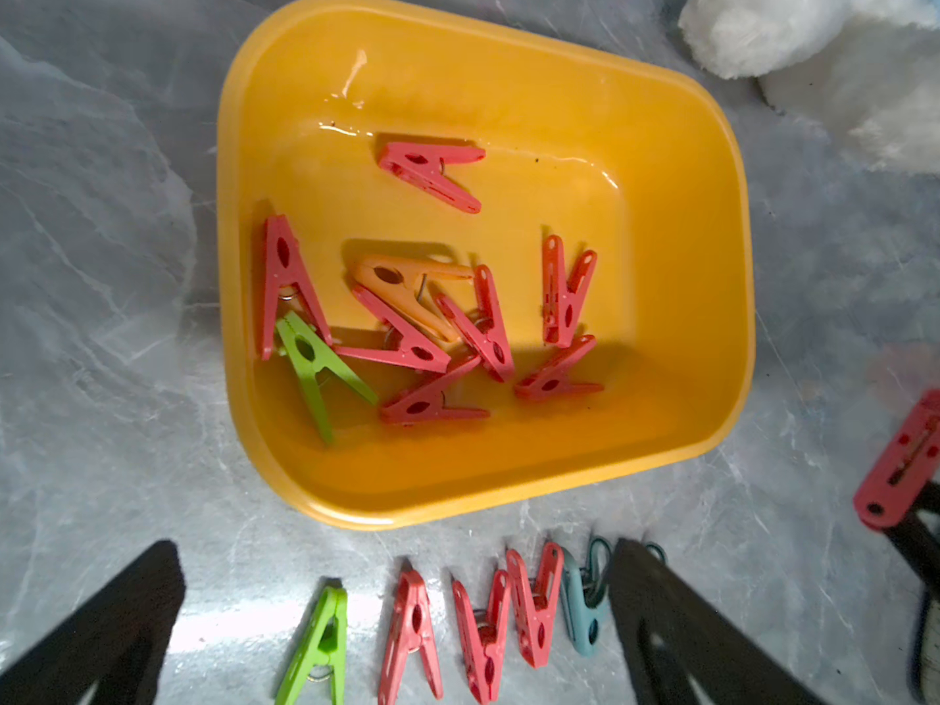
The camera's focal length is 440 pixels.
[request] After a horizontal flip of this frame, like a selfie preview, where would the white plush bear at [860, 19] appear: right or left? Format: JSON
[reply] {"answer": "left"}
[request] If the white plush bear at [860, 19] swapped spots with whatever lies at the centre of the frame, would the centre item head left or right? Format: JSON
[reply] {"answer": "right"}
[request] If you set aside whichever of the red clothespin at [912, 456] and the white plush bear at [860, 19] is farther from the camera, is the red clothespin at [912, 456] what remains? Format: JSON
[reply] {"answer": "yes"}
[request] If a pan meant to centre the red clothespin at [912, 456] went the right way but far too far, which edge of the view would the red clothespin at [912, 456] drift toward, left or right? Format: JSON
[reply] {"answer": "left"}
